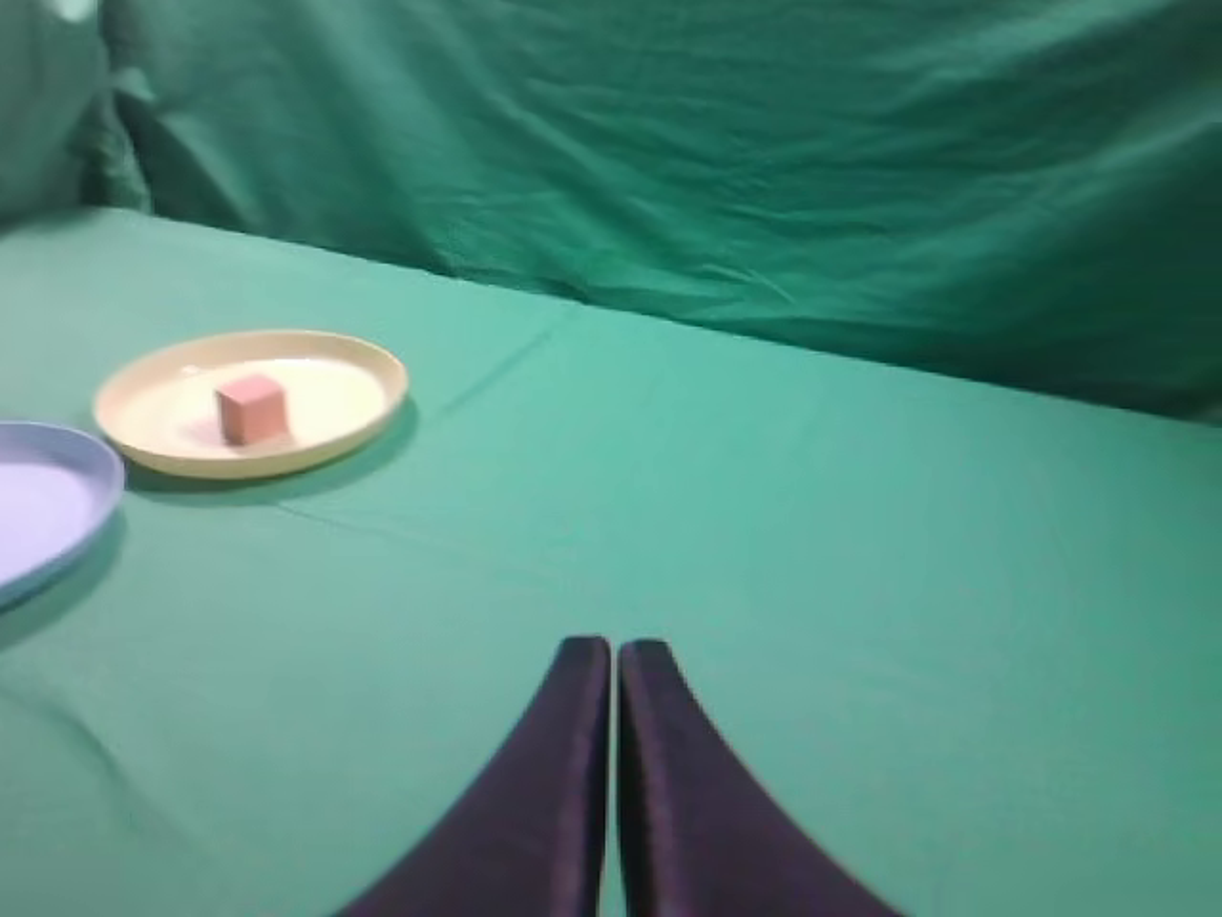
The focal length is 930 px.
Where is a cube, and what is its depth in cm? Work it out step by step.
Pixel: (251, 405)
Edge pixels: (218, 414), (286, 407)
Size in the image = √((286 − 218)² + (414 − 407)²) = 68 px
Actual size ≈ 4.0 cm
Depth = focal length × actual size / size in the image = 930 × 4.0 / 68 = 54.7 cm
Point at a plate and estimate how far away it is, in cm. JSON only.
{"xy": [346, 392], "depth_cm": 63.4}
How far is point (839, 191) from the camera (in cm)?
70.8
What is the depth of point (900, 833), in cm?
34.9
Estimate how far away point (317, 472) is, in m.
0.56
